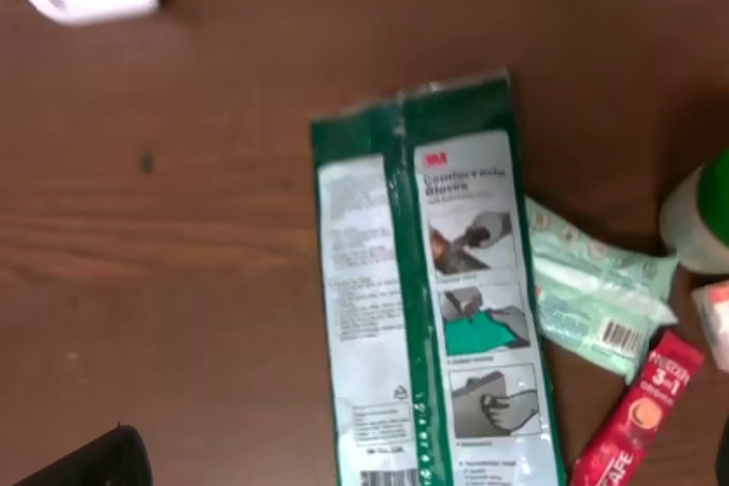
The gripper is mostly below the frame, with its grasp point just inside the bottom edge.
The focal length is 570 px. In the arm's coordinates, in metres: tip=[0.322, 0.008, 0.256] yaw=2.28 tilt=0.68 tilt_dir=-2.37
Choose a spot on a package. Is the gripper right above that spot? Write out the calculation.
Package: pixel (451, 474)
Going straight down, the gripper lands at: (443, 426)
Offset right in the picture: about 0.005 m
Offset up in the picture: about -0.027 m
Picture right, in the arm's axes = (cos(yaw), sin(yaw)) = (cos(2.28), sin(2.28)) = (-0.651, 0.759)
Picture up, in the arm's axes = (-sin(yaw), cos(yaw)) = (-0.759, -0.651)
Move = offset right * picture right + offset up * picture up = 0.005 * (-0.651, 0.759) + (-0.027) * (-0.759, -0.651) = (0.017, 0.021) m
Goal = tip + move = (0.322, 0.008) + (0.017, 0.021) = (0.339, 0.029) m
Length of the move = sqrt(0.017^2 + 0.021^2) = 0.027 m
Lined up (within 0.02 m)? 0.027 >= 0.02, so no
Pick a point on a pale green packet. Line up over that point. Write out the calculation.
Pale green packet: pixel (602, 284)
Going straight down, the gripper lands at: (443, 426)
Offset right in the picture: about 0.096 m
Offset up in the picture: about 0.082 m
Picture right, in the arm's axes = (cos(yaw), sin(yaw)) = (cos(2.28), sin(2.28)) = (-0.651, 0.759)
Picture up, in the arm's axes = (-sin(yaw), cos(yaw)) = (-0.759, -0.651)
Move = offset right * picture right + offset up * picture up = 0.096 * (-0.651, 0.759) + 0.082 * (-0.759, -0.651) = (-0.125, 0.019) m
Goal = tip + move = (0.322, 0.008) + (-0.125, 0.019) = (0.197, 0.027) m
Length of the move = sqrt((-0.125)^2 + 0.019^2) = 0.126 m
Already lined up (within 0.02 m)? 0.126 >= 0.02, so no
